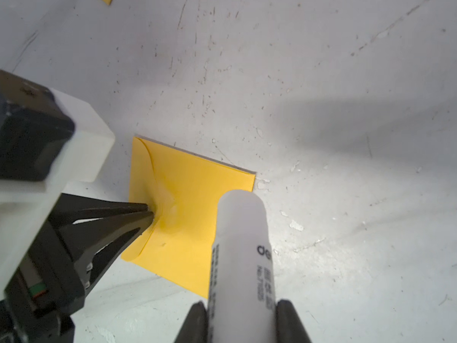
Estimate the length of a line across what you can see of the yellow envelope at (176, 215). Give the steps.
True span ≈ 11.1 cm
Opposite edges: (158, 274), (196, 154)
Span in pixels = √((196 - 158)² + (274 - 154)²) = 126 px
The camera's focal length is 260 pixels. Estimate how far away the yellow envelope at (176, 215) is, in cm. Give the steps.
Distance = focal length × true span / span in pixels = 260 × 11.1 / 126 = 22.9 cm
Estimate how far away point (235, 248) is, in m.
0.094
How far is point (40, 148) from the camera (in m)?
0.099
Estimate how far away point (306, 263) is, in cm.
18.5
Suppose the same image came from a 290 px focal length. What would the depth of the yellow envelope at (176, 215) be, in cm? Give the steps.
Distance = focal length × true span / span in pixels = 290 × 11.1 / 126 = 25.5 cm
